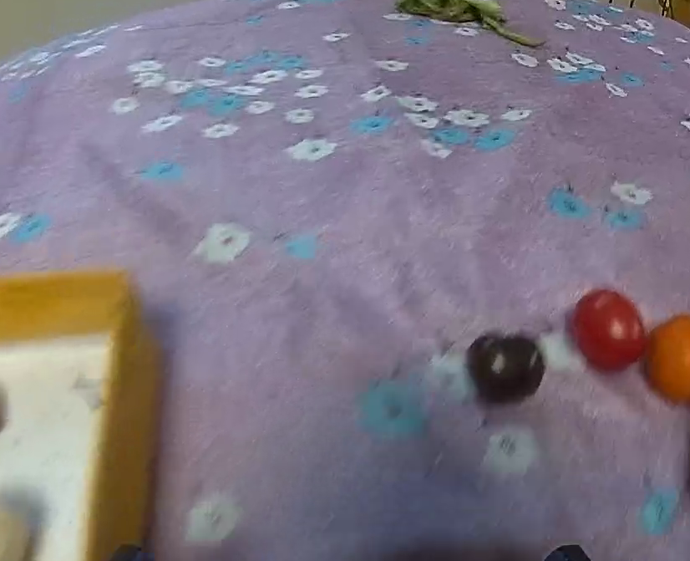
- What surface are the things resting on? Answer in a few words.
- A purple cloth with a flower pattern
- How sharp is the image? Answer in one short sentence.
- The image is somewhat blurry, especially in the nearer part of the view.
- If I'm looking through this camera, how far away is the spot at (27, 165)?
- 29.7 centimeters.
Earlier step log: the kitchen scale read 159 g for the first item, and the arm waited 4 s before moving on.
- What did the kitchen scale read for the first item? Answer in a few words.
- 159 g
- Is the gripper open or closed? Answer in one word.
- Open
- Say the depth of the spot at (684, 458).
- 15.5 centimeters.
